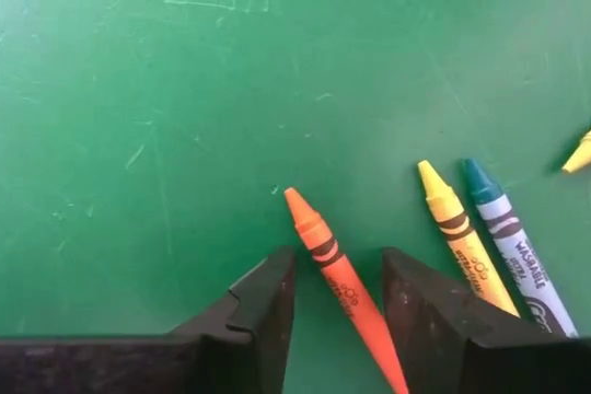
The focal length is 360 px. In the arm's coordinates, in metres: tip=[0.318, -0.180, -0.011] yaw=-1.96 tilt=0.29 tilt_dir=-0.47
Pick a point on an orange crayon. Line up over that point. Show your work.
Orange crayon: pixel (348, 288)
Going straight down, the gripper lands at: (339, 262)
Gap right in the image ≈ 0.002 m
Gap up in the image ≈ -0.006 m
Image right, in the arm's axes = (cos(yaw), sin(yaw)) = (cos(-1.96), sin(-1.96)) = (-0.379, -0.925)
Image up, in the arm's axes = (-sin(yaw), cos(yaw)) = (0.925, -0.379)
Move = gap right × image right + gap up × image up = 0.002 × (-0.379, -0.925) + (-0.006) × (0.925, -0.379) = (-0.006, 0.000) m
Target = tip + move = (0.318, -0.180) + (-0.006, 0.000) = (0.312, -0.180) m
Length of the move = √((-0.006)² + 0.000²) = 0.006 m
Lined up already (within 0.02 m)? 0.006 < 0.02, so yes
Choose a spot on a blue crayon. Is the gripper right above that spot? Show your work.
Blue crayon: pixel (494, 206)
Going straight down, the gripper lands at: (339, 262)
Gap right in the image ≈ 0.043 m
Gap up in the image ≈ 0.018 m
Image right, in the arm's axes = (cos(yaw), sin(yaw)) = (cos(-1.96), sin(-1.96)) = (-0.379, -0.925)
Image up, in the arm's axes = (-sin(yaw), cos(yaw)) = (0.925, -0.379)
Move = gap right × image right + gap up × image up = 0.043 × (-0.379, -0.925) + 0.018 × (0.925, -0.379) = (0.000, -0.047) m
Target = tip + move = (0.318, -0.180) + (0.000, -0.047) = (0.318, -0.227) m
Length of the move = √(0.000² + (-0.047)²) = 0.047 m
Lined up (within 0.02 m)? 0.047 ≥ 0.02, so no
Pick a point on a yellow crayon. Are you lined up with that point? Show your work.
Yellow crayon: pixel (448, 211)
Going straight down, the gripper lands at: (339, 262)
Gap right in the image ≈ 0.029 m
Gap up in the image ≈ 0.016 m
Image right, in the arm's axes = (cos(yaw), sin(yaw)) = (cos(-1.96), sin(-1.96)) = (-0.379, -0.925)
Image up, in the arm's axes = (-sin(yaw), cos(yaw)) = (0.925, -0.379)
Move = gap right × image right + gap up × image up = 0.029 × (-0.379, -0.925) + 0.016 × (0.925, -0.379) = (0.004, -0.033) m
Target = tip + move = (0.318, -0.180) + (0.004, -0.033) = (0.322, -0.213) m
Length of the move = √(0.004² + (-0.033)²) = 0.033 m
Lined up (within 0.02 m)? 0.033 ≥ 0.02, so no
